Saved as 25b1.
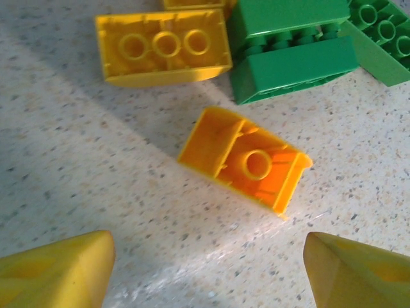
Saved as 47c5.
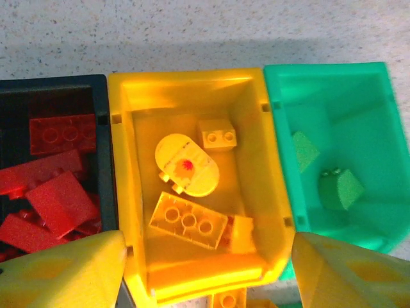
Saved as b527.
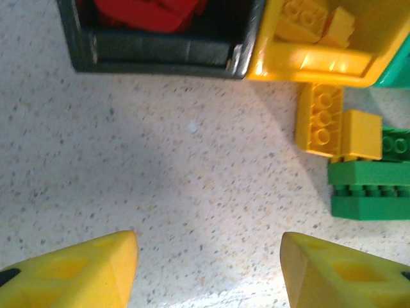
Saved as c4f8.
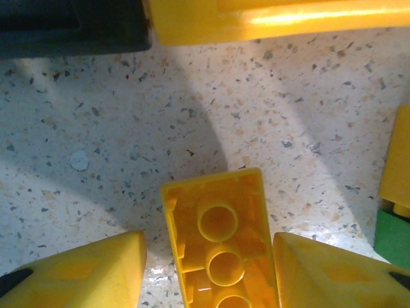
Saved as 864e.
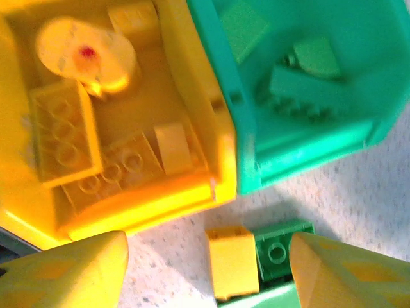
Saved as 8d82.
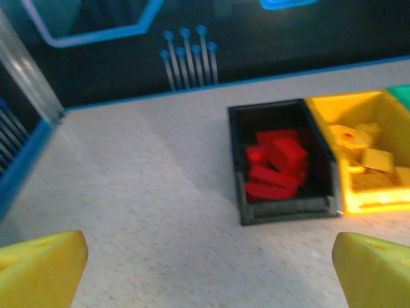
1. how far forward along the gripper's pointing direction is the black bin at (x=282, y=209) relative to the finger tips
The black bin at (x=282, y=209) is 17.1 centimetres ahead.
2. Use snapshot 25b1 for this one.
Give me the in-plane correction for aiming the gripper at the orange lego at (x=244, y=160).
Correction is 1.6 centimetres to the right and 1.9 centimetres up.
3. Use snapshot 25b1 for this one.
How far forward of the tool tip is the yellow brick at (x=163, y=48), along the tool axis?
Around 6.9 centimetres forward.
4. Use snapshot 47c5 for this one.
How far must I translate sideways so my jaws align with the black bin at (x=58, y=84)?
For the black bin at (x=58, y=84): 10.5 centimetres to the left.
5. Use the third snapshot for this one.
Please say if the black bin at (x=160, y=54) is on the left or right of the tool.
Left, judging by the image.
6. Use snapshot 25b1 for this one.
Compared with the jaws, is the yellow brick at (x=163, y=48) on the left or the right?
Left.
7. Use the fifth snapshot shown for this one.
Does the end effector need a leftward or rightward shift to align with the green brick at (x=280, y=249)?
Easy: right.
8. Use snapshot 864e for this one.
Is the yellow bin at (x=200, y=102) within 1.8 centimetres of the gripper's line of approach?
no
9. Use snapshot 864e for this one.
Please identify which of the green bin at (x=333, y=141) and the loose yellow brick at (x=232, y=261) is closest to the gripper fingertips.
My pick is the loose yellow brick.
